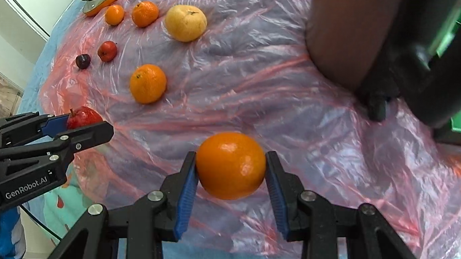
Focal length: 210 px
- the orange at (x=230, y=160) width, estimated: 3.7 centimeters
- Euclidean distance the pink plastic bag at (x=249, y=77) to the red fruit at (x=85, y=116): 15.9 centimeters
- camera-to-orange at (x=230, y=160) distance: 9.8 centimeters
